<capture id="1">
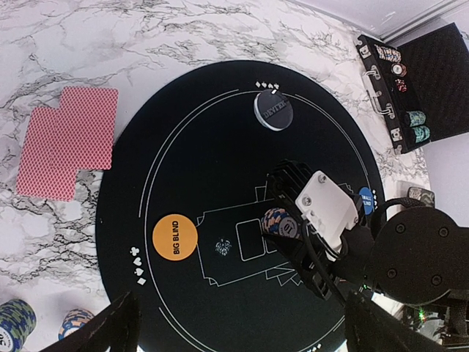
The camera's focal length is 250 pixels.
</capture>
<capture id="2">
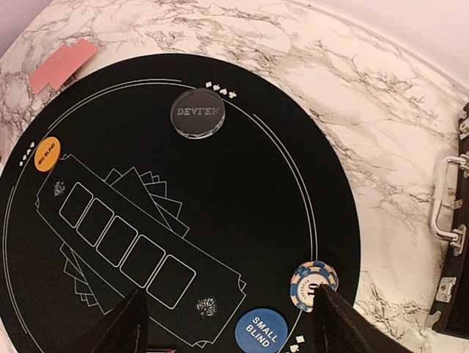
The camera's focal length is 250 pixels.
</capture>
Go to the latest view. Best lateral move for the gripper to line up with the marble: right.
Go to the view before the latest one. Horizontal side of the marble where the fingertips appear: right
